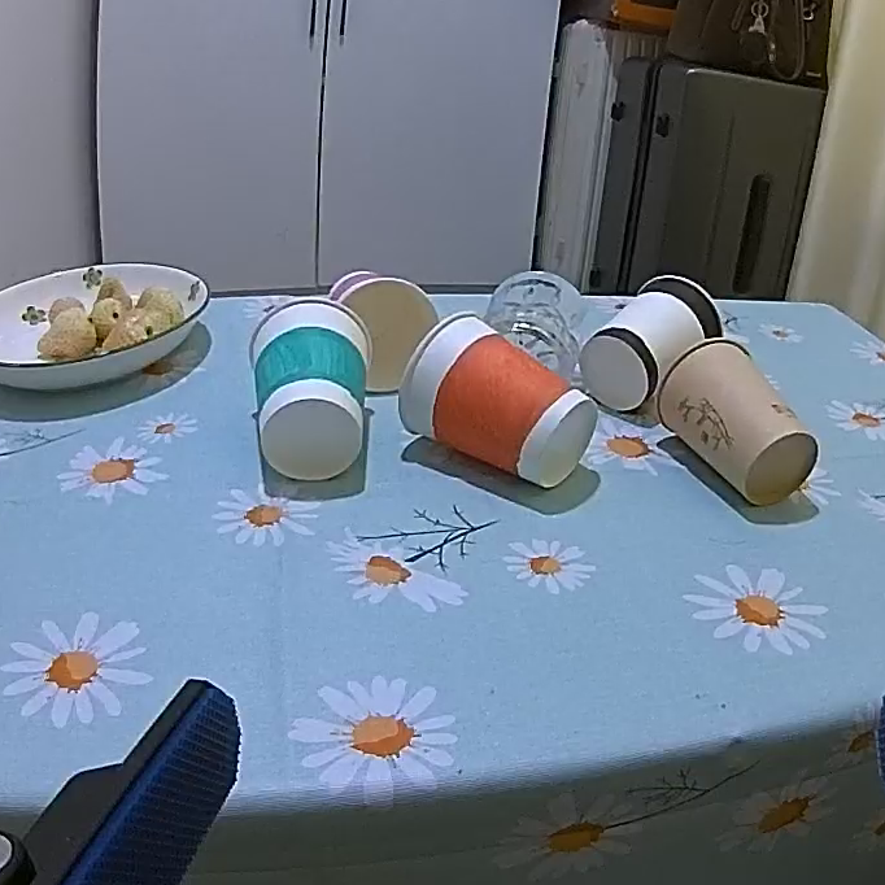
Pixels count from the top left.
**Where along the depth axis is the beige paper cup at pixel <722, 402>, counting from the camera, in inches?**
Around 17.7 in

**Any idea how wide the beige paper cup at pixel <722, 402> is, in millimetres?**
Around 57 mm

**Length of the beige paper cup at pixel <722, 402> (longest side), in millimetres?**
Around 104 mm

